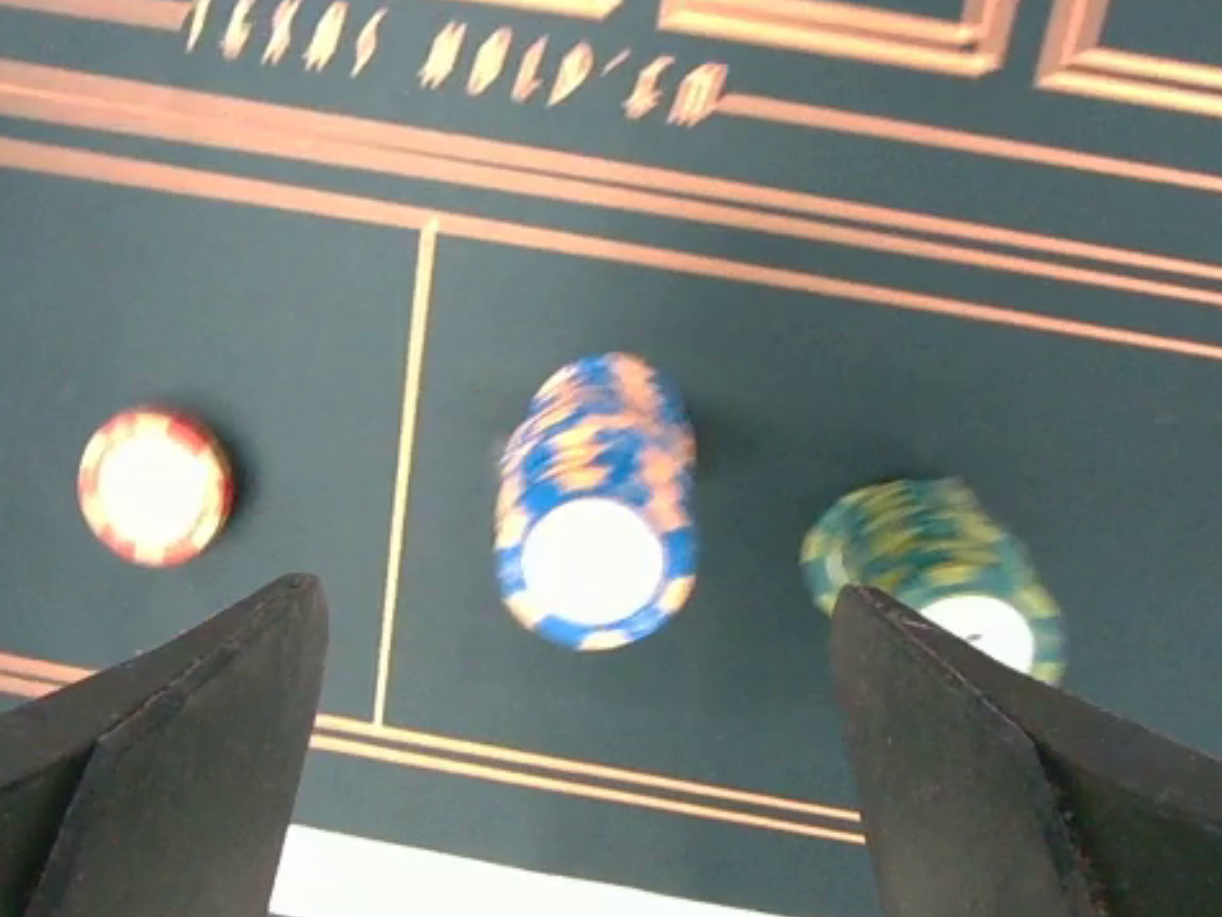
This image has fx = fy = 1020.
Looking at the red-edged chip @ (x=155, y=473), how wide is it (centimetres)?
4.1 cm
